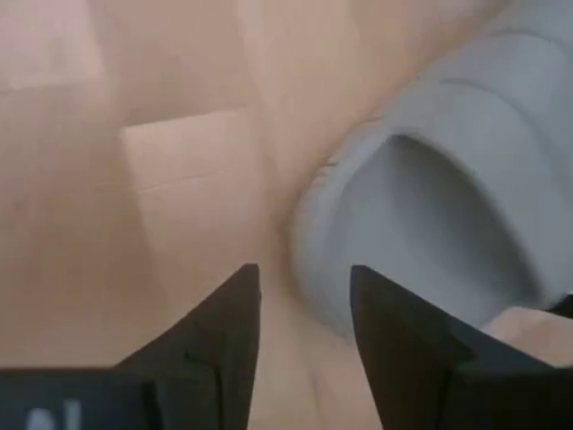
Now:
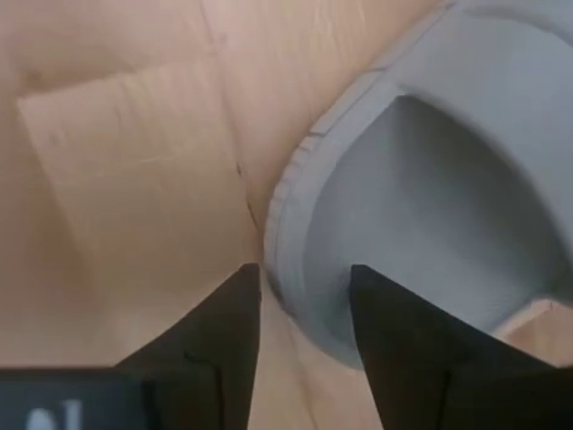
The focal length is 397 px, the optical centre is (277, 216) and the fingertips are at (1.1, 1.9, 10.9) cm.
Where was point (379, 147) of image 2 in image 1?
[376, 176]
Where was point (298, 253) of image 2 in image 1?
[315, 255]
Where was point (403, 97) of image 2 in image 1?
[396, 135]
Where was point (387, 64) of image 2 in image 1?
[381, 115]
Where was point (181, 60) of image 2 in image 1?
[236, 107]
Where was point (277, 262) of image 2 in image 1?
[301, 261]
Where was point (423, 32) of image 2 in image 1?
[407, 96]
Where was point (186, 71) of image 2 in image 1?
[237, 116]
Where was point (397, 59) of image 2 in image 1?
[388, 111]
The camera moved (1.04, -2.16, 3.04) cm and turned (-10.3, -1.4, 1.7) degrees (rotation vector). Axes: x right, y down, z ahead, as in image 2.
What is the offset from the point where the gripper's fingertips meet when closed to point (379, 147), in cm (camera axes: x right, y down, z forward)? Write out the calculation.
In image 1: (376, 176)
Lens distortion: small
Corrected for the turn = (376, 176) rotated by (10.3, 1.4, -1.7) degrees = (388, 98)
Shift in y = 98 - 147 = -49 px
Pixels from centre = 98 - 216 = -118 px
Depth = (focal length * move down - pixels from centre * move ahead) / shift = (397 * (-2.16) - (-118) * 3.04) / (-49) = (-857.52 - (-358.72)) / (-49) = -498.8 / (-49) = 10.2 cm
Right of the camera = (x - centre x) * depth / focal length = (379 - 277) * 10.2 / 397 = 2.6 cm
Down from the camera = (y - centre y) * depth / focal length = (147 - 216) * 10.2 / 397 = -1.8 cm
From the fingertips = (right, down, depth) - fingertips = (2.6, -1.8, 10.2) - (1.1, 1.9, 10.9) = (1.5, -3.7, -0.7) cm
Between the fingers? no
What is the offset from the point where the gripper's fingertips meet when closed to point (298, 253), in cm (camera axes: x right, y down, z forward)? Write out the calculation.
In image 1: (315, 255)
Lens distortion: small
Corrected for the turn = (315, 255) rotated by (10.3, 1.4, -1.7) degrees = (325, 182)
Shift in y = 182 - 253 = -71 px
Pixels from centre = 182 - 216 = -34 px
Depth = (focal length * move down - pixels from centre * move ahead) / shift = (397 * (-2.16) - (-34) * 3.04) / (-71) = (-857.52 - (-103.36)) / (-71) = -754.16 / (-71) = 10.6 cm
Right of the camera = (x - centre x) * depth / focal length = (298 - 277) * 10.6 / 397 = 0.6 cm
Down from the camera = (y - centre y) * depth / focal length = (253 - 216) * 10.6 / 397 = 1.0 cm
From the fingertips = (right, down, depth) - fingertips = (0.6, 1.0, 10.6) - (1.1, 1.9, 10.9) = (-0.5, -0.9, -0.3) cm
Between the fingers? yes
